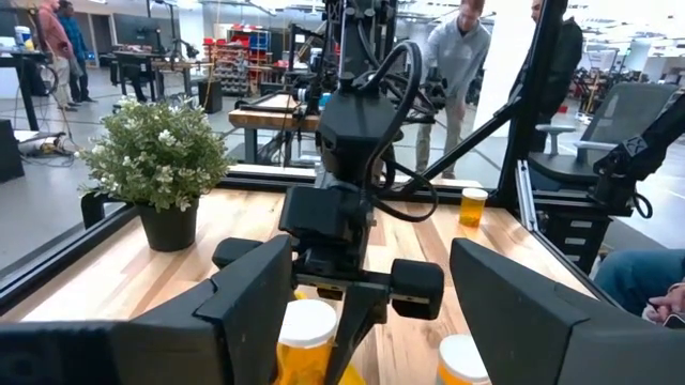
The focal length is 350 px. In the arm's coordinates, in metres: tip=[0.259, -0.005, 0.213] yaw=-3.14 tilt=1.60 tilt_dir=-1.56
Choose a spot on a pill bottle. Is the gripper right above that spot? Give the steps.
Pill bottle: pixel (310, 320)
Where the gripper would land: below the picture
Gap right in the picture: about -0.028 m
Gap up in the picture: about 0.102 m
Picture right, in the arm's axes = (cos(yaw), sin(yaw)) = (cos(-3.14), sin(-3.14)) = (-1.000, -0.002)
Picture up, in the arm's axes = (-sin(yaw), cos(yaw)) = (0.002, -1.000)
Move = gap right * picture right + gap up * picture up = -0.028 * (-1.000, -0.002) + 0.102 * (0.002, -1.000) = (0.028, -0.102) m
Target = tip + move = (0.259, -0.005) + (0.028, -0.102) = (0.287, -0.107) m
Distance to move = sqrt(0.028^2 + (-0.102)^2) = 0.106 m
Lined up (within 0.02 m)? 0.106 >= 0.02, so no
